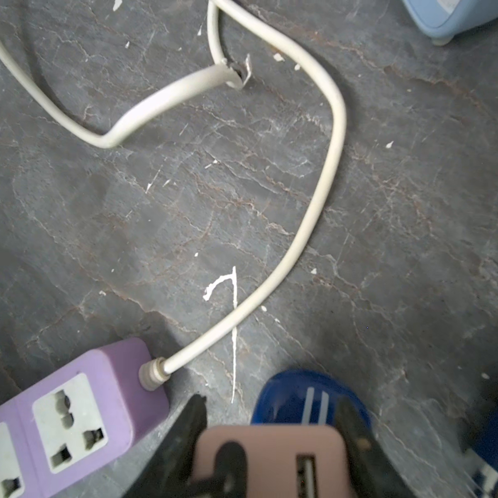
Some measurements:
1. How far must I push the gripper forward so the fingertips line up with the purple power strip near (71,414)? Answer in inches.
1.0 inches
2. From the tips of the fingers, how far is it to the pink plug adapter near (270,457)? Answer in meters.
0.024 meters
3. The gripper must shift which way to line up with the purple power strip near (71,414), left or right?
left
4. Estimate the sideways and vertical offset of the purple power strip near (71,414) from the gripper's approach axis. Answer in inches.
left: 3.9 inches; down: 1.6 inches
